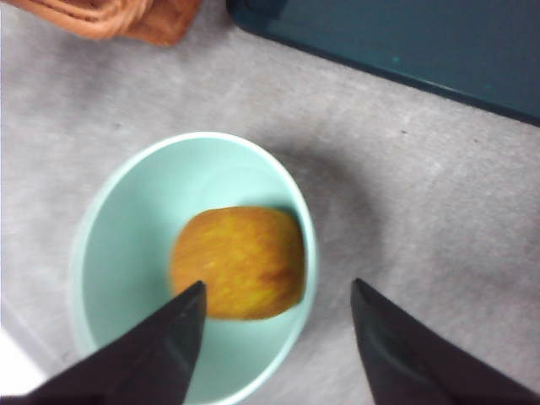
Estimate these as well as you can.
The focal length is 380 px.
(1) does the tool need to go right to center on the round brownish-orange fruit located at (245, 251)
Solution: No.
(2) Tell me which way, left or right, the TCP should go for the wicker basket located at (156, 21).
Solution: left
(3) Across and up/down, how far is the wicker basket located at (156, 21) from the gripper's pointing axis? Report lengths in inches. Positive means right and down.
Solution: (-2.9, -3.6)
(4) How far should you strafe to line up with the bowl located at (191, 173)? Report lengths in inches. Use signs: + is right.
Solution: -1.8
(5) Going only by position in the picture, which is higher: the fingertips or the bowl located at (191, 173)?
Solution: The bowl located at (191, 173).
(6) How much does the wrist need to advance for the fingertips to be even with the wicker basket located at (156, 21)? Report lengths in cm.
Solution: 15.7
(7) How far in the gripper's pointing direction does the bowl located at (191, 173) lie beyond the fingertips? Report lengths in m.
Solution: 0.095
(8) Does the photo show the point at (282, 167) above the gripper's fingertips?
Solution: Yes.
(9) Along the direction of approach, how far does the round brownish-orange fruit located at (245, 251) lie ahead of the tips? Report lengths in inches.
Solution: 1.8
